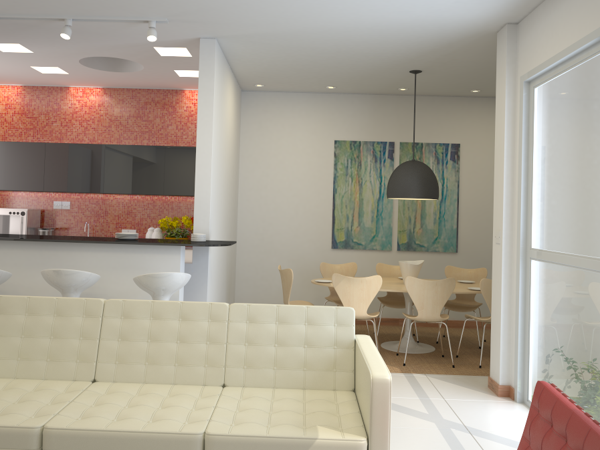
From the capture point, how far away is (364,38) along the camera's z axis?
5.61 m

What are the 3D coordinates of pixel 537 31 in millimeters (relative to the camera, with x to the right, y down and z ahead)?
(1867, -1521, 4626)

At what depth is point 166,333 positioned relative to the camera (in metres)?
3.66

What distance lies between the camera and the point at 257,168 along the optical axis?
8206mm

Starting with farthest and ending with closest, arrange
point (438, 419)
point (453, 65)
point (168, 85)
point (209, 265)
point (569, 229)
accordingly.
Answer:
point (168, 85) > point (453, 65) > point (209, 265) > point (438, 419) > point (569, 229)

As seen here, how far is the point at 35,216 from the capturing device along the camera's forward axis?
802 cm

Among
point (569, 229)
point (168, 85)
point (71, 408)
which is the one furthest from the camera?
point (168, 85)

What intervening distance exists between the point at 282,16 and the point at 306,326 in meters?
2.78

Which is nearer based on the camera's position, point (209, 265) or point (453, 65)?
point (209, 265)

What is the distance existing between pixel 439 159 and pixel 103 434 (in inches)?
250

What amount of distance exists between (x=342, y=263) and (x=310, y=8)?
13.6ft

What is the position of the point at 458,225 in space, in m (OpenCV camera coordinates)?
(2.18, 0.01, 8.21)

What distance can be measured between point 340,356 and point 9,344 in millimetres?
2028

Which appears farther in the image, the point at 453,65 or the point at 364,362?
the point at 453,65

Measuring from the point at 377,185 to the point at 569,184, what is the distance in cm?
410

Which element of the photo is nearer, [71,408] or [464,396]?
[71,408]

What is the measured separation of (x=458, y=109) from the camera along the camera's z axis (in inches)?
322

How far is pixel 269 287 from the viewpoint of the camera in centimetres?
824

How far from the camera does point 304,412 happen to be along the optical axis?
325cm

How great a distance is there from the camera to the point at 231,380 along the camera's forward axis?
3.59m

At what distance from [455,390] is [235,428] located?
2.88 m

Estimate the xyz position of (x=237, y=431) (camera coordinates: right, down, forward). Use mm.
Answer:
(-303, 993, 2895)

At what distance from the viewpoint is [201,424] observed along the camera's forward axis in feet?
9.73
